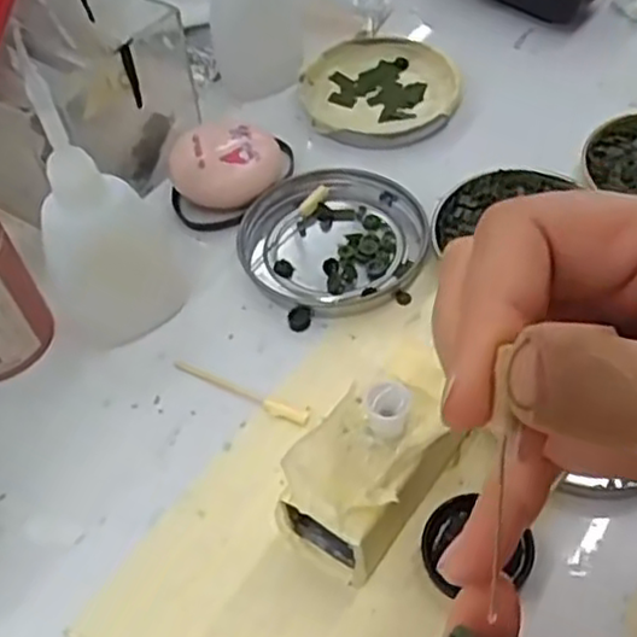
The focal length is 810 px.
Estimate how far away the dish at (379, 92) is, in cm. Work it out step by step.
Opposite edges: (299, 92), (461, 92)
Real size ~ 8.4 cm
Size in pixels = 461 - 299 = 162 px
Distance = focal length * real size / size in pixels = 810 * 8.4 / 162 = 42.0 cm
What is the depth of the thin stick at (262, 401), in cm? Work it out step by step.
Opposite edges: (175, 367), (309, 418)
Real size ~ 5.4 cm
Size in pixels = sqrt((309 - 175)**2 + (418 - 367)**2) = 143 px
Distance = focal length * real size / size in pixels = 810 * 5.4 / 143 = 30.6 cm
